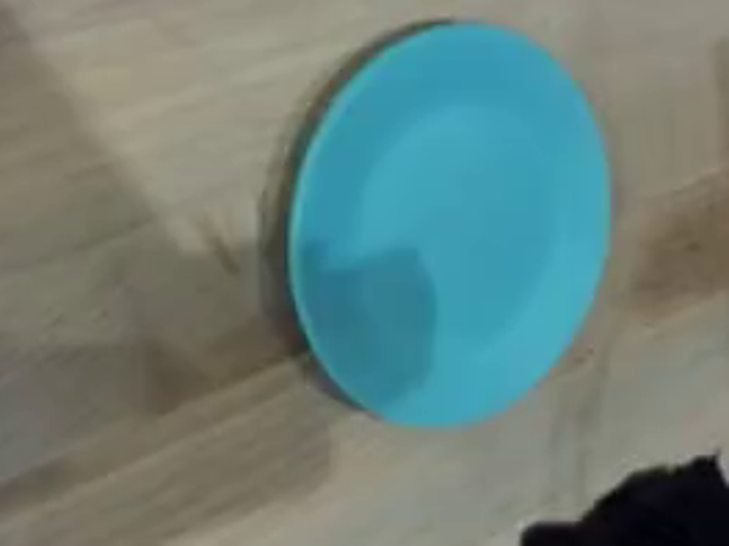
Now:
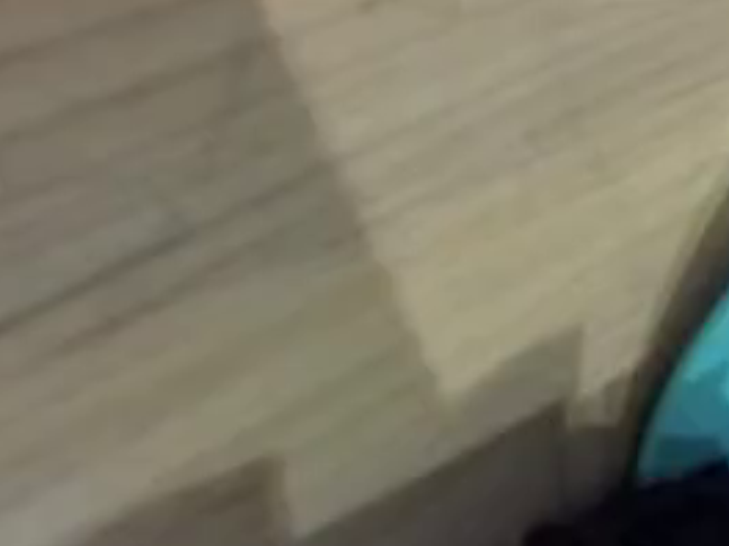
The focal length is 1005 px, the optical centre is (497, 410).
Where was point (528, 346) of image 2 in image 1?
[147, 151]
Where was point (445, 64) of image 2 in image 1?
out of view
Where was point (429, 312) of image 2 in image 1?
[37, 113]
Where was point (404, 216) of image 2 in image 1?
out of view
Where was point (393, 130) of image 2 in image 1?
out of view
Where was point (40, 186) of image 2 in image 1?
out of view
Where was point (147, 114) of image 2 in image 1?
out of view
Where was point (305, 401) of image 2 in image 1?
out of view
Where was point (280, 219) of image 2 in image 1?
out of view
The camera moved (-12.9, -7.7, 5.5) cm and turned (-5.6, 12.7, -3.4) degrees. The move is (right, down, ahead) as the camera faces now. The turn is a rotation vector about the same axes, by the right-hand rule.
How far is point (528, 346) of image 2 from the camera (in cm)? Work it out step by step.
Match in image 1: (147, 151)
Lens distortion: small
With the camera's turn undone = (147, 151) rotated by (5.6, -12.7, 3.4) degrees = (-124, -24)
Parallax in x = -124 - 528 = -652 px
Pixels from centre = -124 - 497 = -621 px
Depth = (focal length * move right - pixels from centre * move ahead) / parallax = (1005 * (-12.9) - (-621) * 5.5) / (-652) = (-12964.5 - (-3415.5)) / (-652) = -9549 / (-652) = 14.6 cm
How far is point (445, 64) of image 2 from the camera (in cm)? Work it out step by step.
Match in image 1: out of view, so can't triangulate
Estimated depth ~ 11.1 cm
